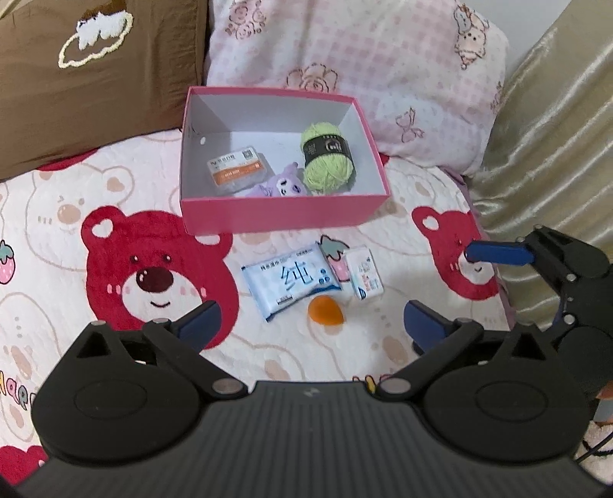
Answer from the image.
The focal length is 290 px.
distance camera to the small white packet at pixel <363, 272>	0.43m
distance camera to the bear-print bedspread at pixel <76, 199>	0.35m
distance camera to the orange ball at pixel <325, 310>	0.38m
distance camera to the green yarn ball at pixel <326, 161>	0.44m
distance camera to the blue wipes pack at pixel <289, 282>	0.39m
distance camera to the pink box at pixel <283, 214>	0.39m
